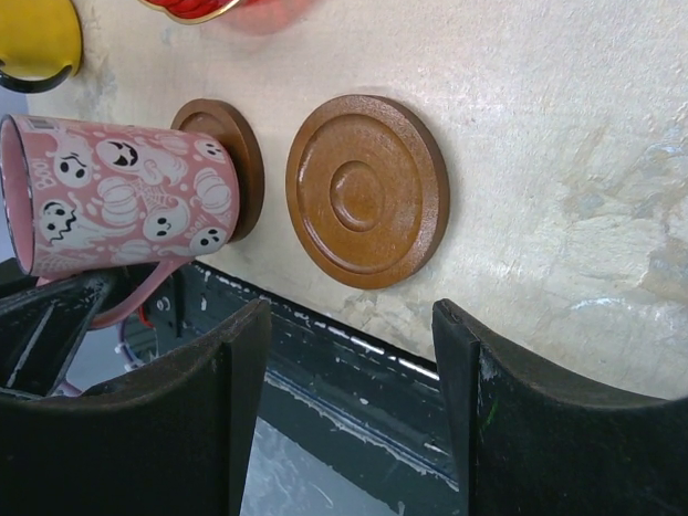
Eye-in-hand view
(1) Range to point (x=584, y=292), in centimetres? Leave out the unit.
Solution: 19.0
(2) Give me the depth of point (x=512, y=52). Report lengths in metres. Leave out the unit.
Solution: 0.188
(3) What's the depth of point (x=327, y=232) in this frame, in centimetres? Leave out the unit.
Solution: 26.8
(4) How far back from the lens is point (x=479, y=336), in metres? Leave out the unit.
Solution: 0.105
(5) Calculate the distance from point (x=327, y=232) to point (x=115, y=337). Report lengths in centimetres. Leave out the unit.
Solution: 39.2
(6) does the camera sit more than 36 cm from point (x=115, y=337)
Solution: yes
